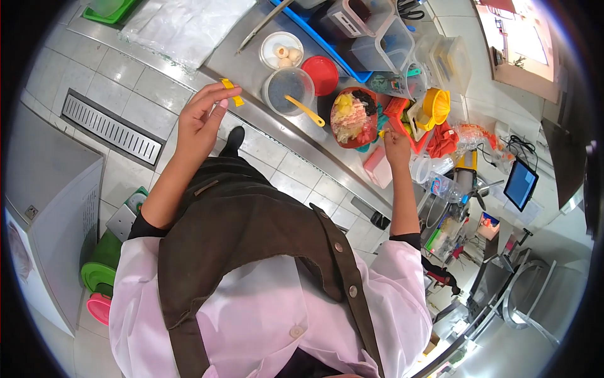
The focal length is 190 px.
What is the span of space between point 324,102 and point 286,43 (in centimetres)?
18.9

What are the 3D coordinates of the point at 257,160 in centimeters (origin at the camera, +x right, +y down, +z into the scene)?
(-32.9, -21.6, 134.9)

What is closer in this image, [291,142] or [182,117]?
[182,117]

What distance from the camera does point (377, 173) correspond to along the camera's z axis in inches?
24.76

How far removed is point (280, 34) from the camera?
1.130 ft

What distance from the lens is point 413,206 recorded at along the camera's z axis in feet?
1.28

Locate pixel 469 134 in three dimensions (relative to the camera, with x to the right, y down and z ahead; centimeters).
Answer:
(75.2, -25.6, 61.3)

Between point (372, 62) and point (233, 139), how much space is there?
3.199 ft

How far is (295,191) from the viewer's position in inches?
61.78

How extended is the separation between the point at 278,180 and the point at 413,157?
3.407 feet

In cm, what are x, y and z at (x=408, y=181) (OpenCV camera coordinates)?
(23.9, -2.0, 39.8)

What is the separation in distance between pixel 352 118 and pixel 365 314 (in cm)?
44.2

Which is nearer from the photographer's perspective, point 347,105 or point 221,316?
point 221,316

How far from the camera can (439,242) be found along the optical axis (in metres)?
1.51

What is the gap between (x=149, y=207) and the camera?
0.23 metres

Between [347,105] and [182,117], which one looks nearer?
[182,117]

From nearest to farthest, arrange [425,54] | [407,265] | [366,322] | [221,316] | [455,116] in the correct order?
[221,316] → [366,322] → [407,265] → [425,54] → [455,116]

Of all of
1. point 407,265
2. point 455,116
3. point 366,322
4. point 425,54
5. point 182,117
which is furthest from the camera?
point 455,116

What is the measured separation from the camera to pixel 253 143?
1224 mm

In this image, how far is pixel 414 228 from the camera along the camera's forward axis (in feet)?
1.25

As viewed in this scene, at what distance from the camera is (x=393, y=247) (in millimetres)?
360

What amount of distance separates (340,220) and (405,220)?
1.66 metres

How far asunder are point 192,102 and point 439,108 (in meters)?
0.70
